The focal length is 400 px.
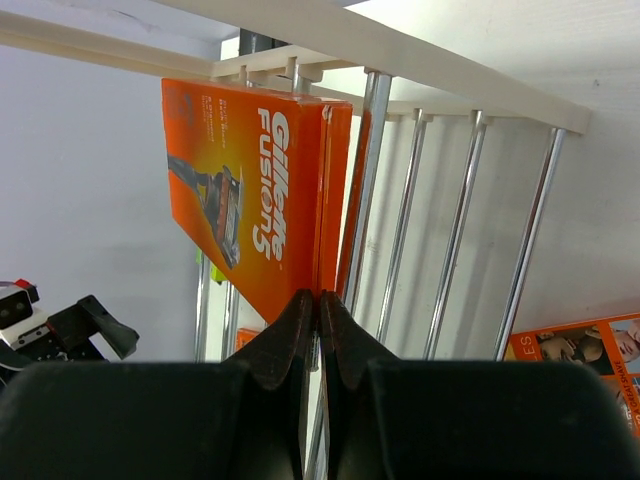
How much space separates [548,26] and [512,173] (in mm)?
105

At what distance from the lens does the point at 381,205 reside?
1.377 feet

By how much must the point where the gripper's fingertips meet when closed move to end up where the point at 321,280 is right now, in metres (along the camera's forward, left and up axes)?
(-0.002, -0.004, 0.003)

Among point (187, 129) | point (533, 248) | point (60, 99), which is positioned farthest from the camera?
point (60, 99)

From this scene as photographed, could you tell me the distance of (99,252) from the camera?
0.770 meters

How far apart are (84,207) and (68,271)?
12.8 cm

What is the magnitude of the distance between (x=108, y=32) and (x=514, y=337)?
774mm

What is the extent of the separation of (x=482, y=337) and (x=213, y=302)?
0.617 meters

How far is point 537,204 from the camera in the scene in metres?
0.284

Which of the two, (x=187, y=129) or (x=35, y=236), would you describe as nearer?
(x=187, y=129)

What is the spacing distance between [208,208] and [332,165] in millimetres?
116

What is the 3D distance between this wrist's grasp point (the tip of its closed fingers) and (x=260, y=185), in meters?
0.047

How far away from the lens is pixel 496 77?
192 millimetres

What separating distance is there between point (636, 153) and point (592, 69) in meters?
0.063

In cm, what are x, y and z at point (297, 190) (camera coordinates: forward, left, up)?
(13.7, 0.7, 1.7)

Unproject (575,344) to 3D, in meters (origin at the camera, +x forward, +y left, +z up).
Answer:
(0.250, -0.165, -0.068)

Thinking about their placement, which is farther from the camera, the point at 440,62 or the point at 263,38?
the point at 263,38

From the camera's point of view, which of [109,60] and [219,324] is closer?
[109,60]

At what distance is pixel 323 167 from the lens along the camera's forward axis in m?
0.131

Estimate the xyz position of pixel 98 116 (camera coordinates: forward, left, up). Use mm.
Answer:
(706, 398, 221)

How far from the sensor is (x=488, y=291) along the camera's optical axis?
32.4 centimetres

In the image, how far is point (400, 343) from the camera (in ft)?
1.327

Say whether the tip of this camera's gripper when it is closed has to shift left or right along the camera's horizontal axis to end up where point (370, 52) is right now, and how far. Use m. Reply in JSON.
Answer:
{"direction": "right", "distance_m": 0.022}

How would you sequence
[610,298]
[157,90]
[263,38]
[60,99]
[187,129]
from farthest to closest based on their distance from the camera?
1. [157,90]
2. [60,99]
3. [263,38]
4. [610,298]
5. [187,129]

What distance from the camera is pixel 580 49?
263mm

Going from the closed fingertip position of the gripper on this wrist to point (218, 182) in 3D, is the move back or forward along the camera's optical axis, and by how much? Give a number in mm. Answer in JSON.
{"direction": "forward", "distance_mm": 53}

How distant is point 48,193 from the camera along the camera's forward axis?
69.4cm
